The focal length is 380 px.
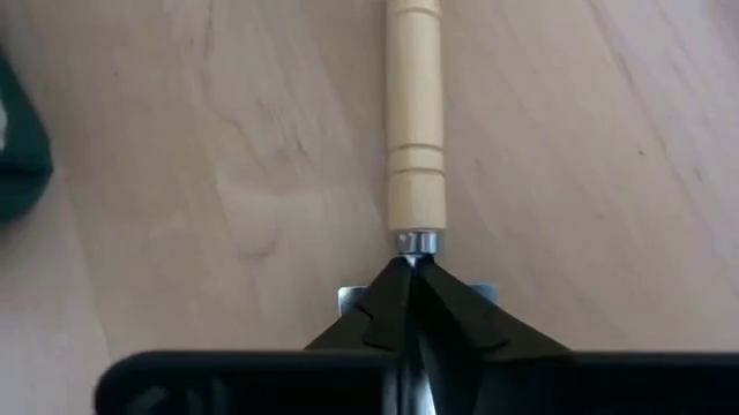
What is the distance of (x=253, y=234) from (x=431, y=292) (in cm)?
4.9

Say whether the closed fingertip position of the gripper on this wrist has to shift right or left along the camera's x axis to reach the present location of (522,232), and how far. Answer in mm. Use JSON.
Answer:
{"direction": "right", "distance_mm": 30}

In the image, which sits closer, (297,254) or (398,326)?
(398,326)

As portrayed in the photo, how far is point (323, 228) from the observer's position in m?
0.099

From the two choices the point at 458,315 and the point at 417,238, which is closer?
the point at 458,315

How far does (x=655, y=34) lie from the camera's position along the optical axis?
0.327 ft

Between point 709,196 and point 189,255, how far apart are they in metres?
0.139

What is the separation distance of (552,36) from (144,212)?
119 millimetres

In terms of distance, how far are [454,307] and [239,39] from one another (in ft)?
0.290

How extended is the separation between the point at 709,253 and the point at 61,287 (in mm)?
173

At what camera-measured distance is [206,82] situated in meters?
0.101

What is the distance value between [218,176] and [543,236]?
0.088 meters

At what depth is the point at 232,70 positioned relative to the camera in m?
0.101

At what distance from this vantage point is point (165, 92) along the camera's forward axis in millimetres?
101

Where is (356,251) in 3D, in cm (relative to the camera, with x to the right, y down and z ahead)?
(-0.4, 1.1, 9.8)

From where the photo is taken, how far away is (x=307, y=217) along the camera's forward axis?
10.0 centimetres

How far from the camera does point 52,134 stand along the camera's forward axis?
0.101m

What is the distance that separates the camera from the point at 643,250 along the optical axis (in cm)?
9.8

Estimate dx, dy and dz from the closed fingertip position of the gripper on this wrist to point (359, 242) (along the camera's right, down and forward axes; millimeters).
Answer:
(-13, -10, -11)

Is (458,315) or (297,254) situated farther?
(297,254)

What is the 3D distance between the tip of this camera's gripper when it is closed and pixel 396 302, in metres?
0.033

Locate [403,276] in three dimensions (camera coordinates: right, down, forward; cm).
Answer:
(0.8, 1.6, 9.1)

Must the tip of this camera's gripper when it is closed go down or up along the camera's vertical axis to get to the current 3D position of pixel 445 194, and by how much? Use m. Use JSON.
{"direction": "up", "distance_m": 0.023}

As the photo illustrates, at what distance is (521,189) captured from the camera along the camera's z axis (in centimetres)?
9.9

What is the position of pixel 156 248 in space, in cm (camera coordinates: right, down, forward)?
(-5.7, 1.0, 10.0)
